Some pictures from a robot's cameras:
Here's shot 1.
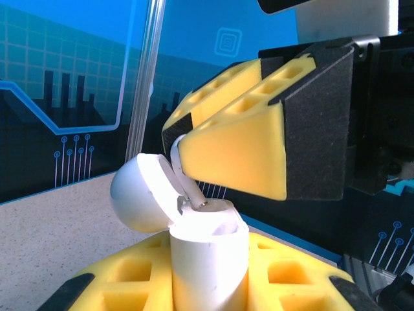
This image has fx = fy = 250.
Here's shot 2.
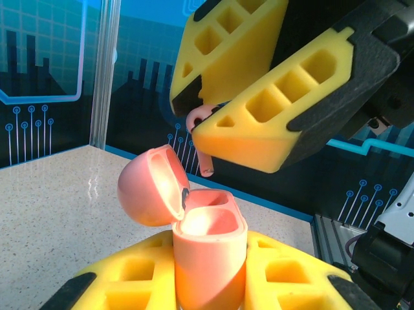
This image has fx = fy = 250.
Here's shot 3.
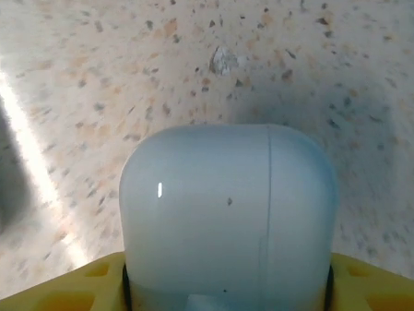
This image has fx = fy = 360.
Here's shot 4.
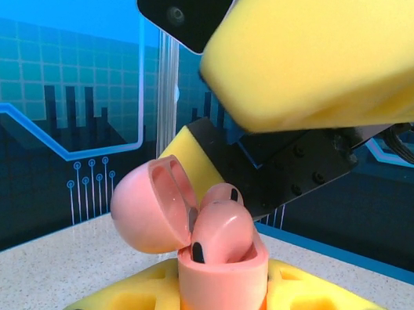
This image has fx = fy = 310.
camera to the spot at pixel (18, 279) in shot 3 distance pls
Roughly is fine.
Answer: It's 13 cm away.
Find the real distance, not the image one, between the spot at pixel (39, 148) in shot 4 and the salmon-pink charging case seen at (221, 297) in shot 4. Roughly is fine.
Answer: My estimate is 65 cm.
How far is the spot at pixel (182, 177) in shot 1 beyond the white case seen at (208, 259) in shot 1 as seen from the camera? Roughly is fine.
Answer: Approximately 4 cm.
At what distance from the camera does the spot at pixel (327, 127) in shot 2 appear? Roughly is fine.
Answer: Looks like 9 cm.
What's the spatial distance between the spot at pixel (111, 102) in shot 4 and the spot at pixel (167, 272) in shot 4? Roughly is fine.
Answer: Straight line: 70 cm.
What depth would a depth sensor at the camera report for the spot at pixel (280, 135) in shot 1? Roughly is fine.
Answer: About 8 cm.
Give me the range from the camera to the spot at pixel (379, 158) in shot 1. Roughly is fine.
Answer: Around 11 cm.
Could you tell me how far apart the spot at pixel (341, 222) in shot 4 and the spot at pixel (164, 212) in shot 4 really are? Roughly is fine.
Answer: Roughly 66 cm.
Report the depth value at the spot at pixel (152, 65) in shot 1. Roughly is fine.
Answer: Close to 82 cm.
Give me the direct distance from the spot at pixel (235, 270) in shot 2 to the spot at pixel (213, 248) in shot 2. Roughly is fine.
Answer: approx 1 cm
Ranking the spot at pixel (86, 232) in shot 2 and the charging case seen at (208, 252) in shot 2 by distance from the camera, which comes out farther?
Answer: The spot at pixel (86, 232) in shot 2 sits farther back.
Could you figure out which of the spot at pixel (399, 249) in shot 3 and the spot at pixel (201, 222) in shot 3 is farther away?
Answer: The spot at pixel (399, 249) in shot 3 is more distant.
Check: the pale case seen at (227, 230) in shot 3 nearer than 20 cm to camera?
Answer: Yes
